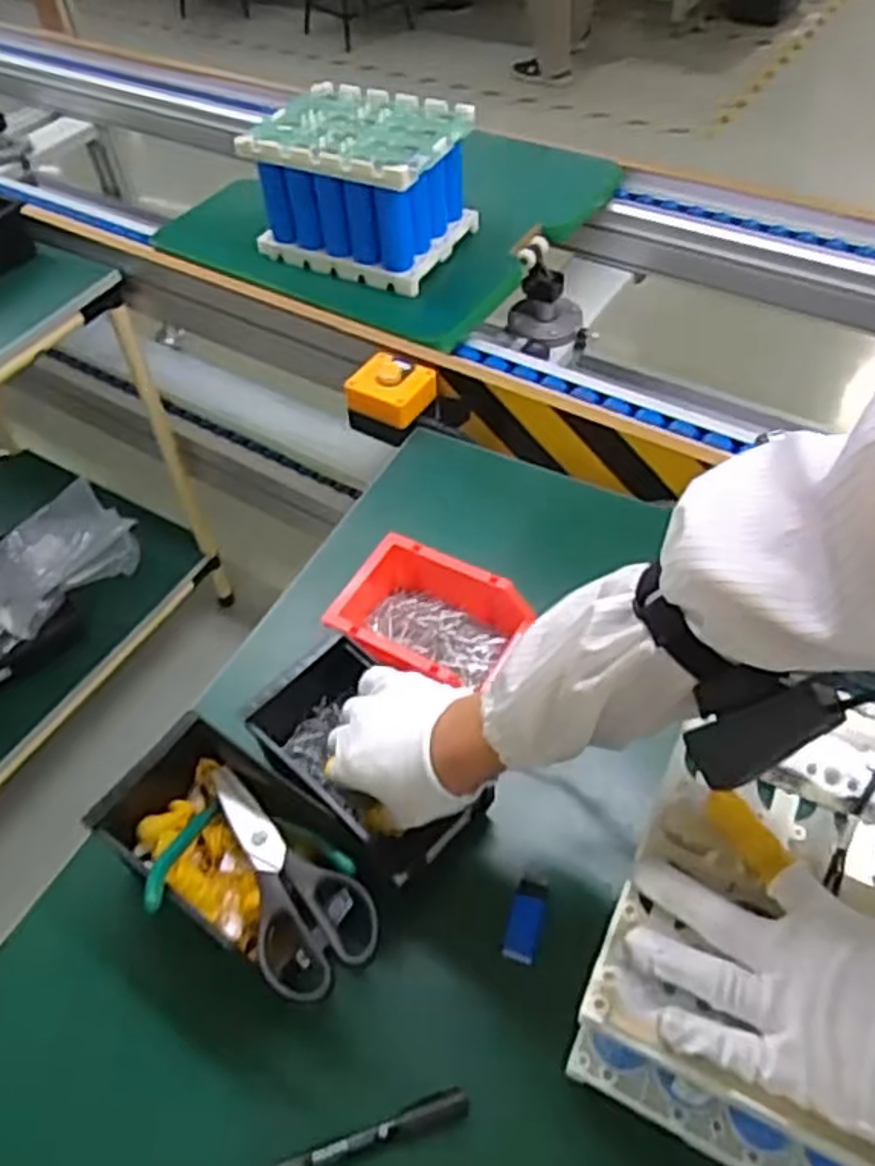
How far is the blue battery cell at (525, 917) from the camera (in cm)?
59.1
